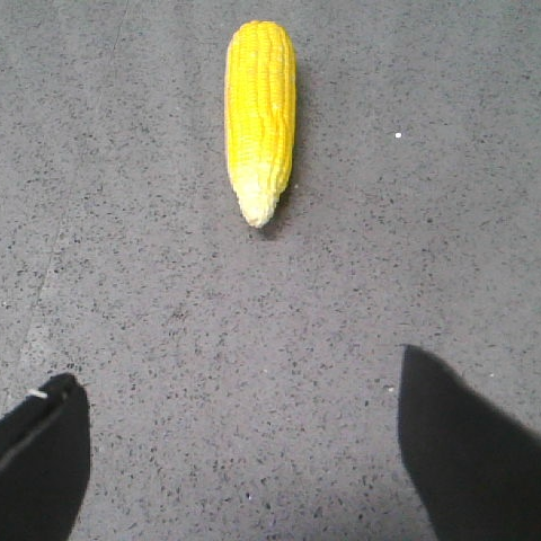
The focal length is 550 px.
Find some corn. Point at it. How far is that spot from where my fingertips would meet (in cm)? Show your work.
Where the fingertips would meet: at (250, 409), depth ≈ 11.7 cm
Corn: at (260, 55), depth ≈ 38.6 cm
Forward = object depth - fingertip depth = 38.6 - 11.7 = 26.9 cm
Right of the fingertips ≈ 1.4 cm
Down from the fingertips ≈ -17.1 cm
Straight-line distance = sqrt(forward^2 + right^2 + down^2) = sqrt(26.9^2 + 1.4^2 + (-17.1)^2) = 31.9 cm
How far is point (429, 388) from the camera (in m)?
0.100
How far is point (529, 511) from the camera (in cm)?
7.0
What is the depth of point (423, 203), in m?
0.361
